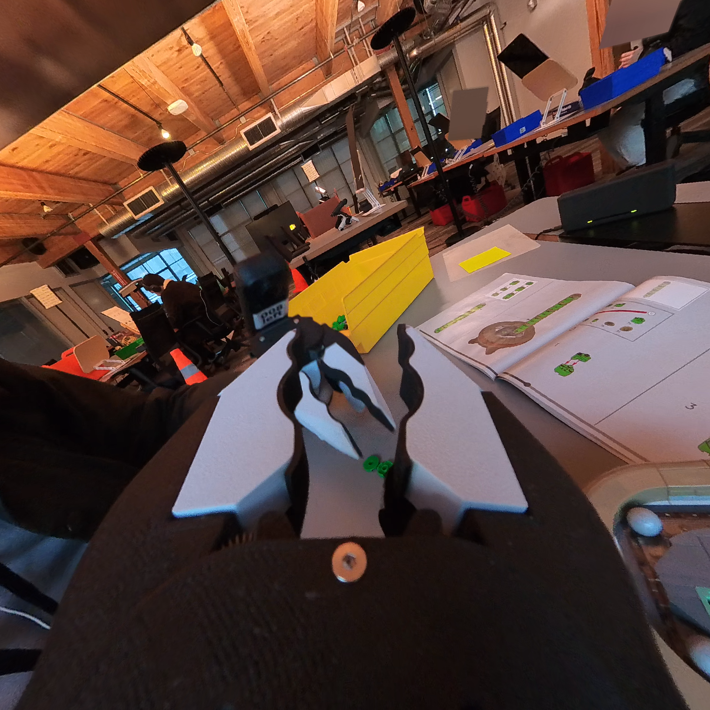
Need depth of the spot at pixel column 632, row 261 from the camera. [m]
It's roughly 0.345 meters from the lens.

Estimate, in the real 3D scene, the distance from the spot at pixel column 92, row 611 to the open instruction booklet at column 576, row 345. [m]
~0.322 meters

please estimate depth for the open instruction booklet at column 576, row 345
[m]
That's 0.261 meters.

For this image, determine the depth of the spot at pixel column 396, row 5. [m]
I'd say 4.611 meters.

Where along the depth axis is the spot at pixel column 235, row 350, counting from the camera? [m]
About 3.948 meters.

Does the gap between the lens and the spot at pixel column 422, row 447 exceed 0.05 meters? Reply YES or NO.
YES

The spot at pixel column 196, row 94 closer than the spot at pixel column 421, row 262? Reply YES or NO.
NO

